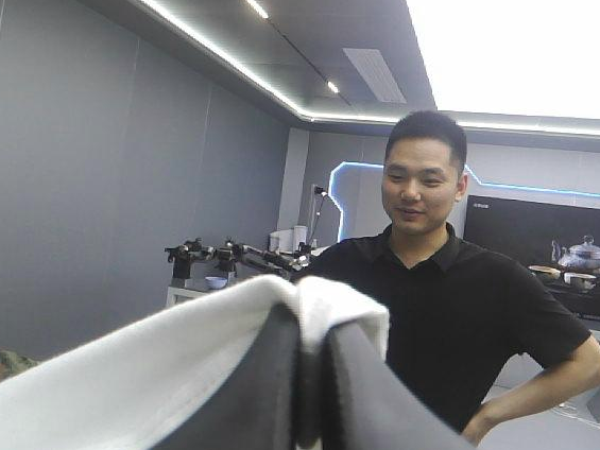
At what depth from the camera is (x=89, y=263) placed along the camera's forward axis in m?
2.58

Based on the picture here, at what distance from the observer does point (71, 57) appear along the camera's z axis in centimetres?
231.4

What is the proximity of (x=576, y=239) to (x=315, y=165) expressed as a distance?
191.7 cm

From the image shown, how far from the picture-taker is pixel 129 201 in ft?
8.99

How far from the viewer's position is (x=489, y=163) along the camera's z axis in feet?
12.06

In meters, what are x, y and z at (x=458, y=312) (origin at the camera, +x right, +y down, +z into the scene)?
(0.319, 0.176, 1.067)

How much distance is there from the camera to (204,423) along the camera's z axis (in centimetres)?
7.4

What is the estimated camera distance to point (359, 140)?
4.09 meters

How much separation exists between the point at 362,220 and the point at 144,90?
1947 mm

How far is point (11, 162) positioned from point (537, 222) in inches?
123.13

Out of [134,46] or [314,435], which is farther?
[134,46]

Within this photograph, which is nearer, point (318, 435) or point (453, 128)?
point (318, 435)

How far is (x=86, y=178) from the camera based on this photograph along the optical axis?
97.67 inches

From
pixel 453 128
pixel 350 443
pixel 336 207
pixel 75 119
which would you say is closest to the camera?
pixel 350 443

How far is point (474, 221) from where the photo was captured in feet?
12.07

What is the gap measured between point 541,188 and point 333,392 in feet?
12.65

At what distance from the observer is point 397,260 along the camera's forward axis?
112.5 centimetres

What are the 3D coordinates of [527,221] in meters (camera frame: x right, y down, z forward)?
(1.547, -0.027, 3.582)

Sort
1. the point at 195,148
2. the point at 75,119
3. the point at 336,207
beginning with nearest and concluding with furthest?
the point at 75,119 → the point at 195,148 → the point at 336,207

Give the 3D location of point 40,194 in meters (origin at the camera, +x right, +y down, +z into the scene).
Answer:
(-1.115, -0.132, 2.284)

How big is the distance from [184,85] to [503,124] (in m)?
2.06

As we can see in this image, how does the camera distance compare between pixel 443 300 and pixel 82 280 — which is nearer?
pixel 443 300

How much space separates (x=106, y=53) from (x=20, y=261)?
40.36 inches
